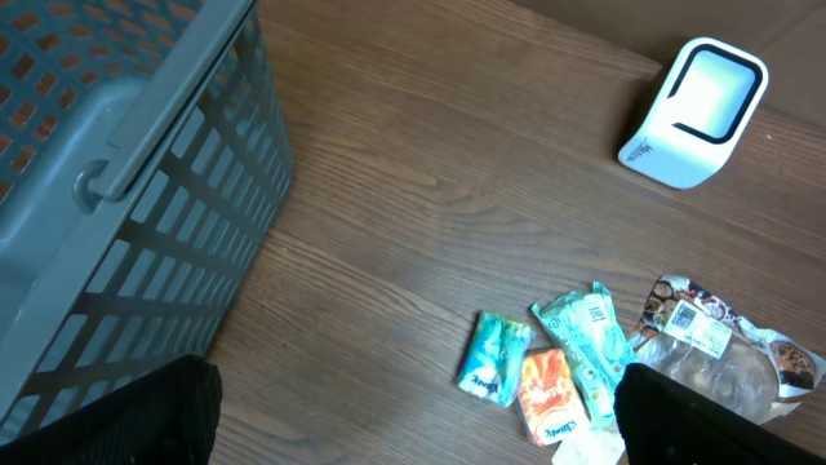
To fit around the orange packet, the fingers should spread 5.3 cm.
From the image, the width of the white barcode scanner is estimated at 8.8 cm.
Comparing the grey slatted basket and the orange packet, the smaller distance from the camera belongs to the grey slatted basket.
